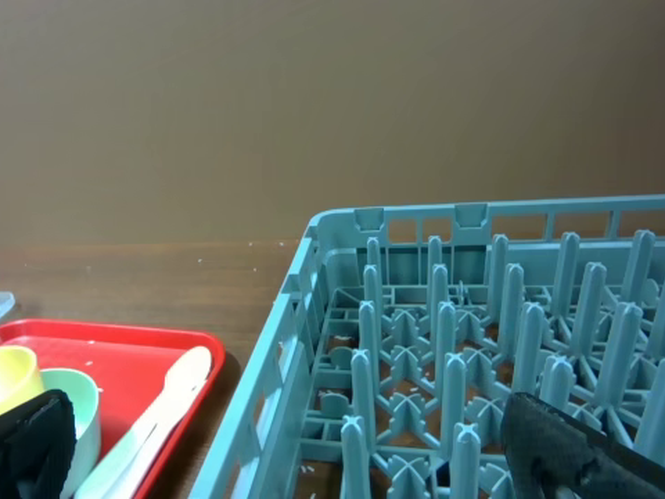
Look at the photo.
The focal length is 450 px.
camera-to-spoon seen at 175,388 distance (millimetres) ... 360
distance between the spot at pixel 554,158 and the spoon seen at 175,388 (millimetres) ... 496
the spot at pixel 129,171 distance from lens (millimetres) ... 633
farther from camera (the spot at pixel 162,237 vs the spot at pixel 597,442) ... spot at pixel 162,237
